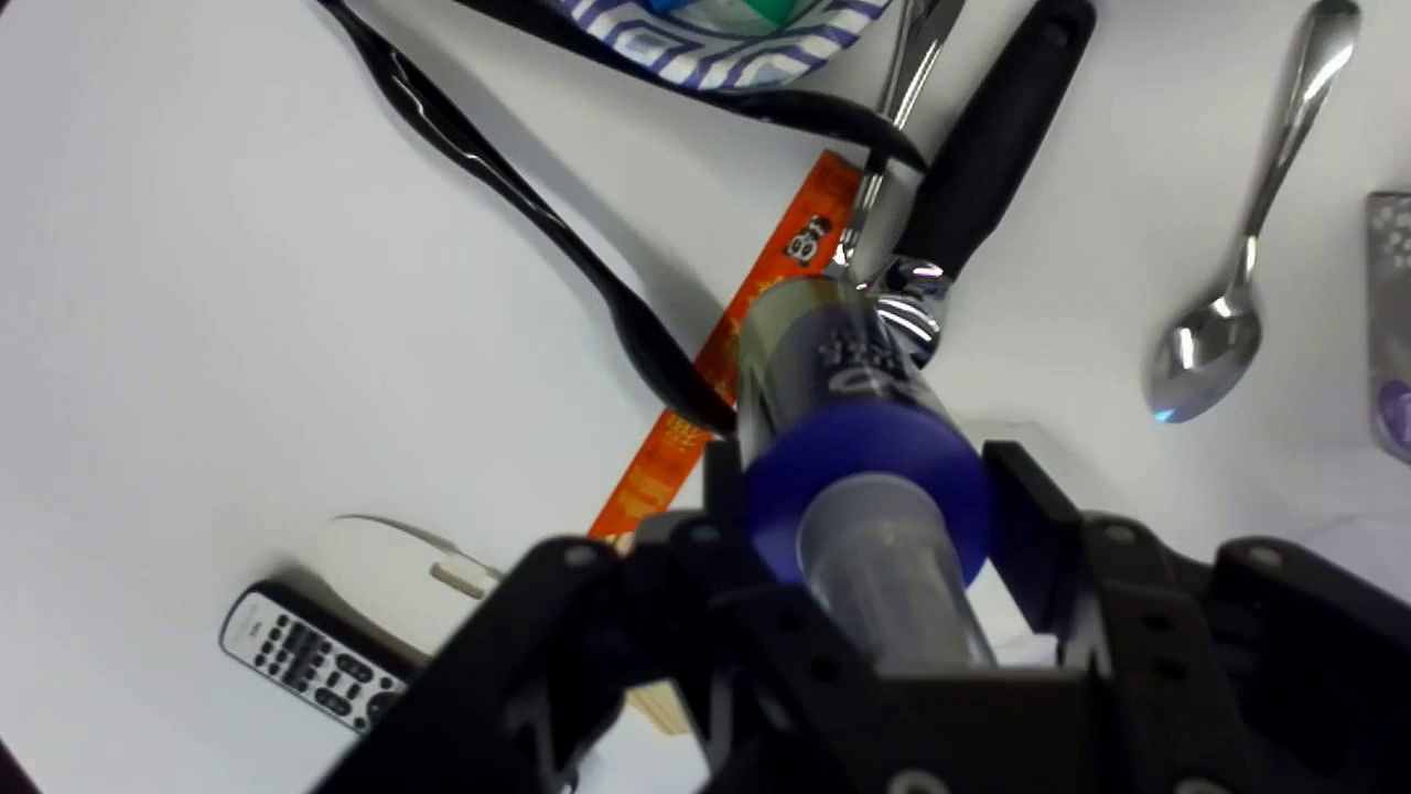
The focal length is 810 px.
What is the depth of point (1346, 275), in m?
0.342
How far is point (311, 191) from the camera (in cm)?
37.5
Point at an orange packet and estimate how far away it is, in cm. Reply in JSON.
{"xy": [796, 255], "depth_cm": 35.9}
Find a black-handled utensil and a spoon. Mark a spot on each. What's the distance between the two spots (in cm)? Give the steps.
Black-handled utensil: at (972, 180), depth: about 31.9 cm
Spoon: at (1207, 349), depth: about 34.7 cm
Difference across the image: about 12.7 cm
Depth difference = 34.7 - 31.9 = 2.8 cm
Total distance = sqrt(difference across the image^2 + depth difference^2) = sqrt(12.7^2 + 2.8^2) = 13.0 cm
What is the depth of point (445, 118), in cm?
35.0
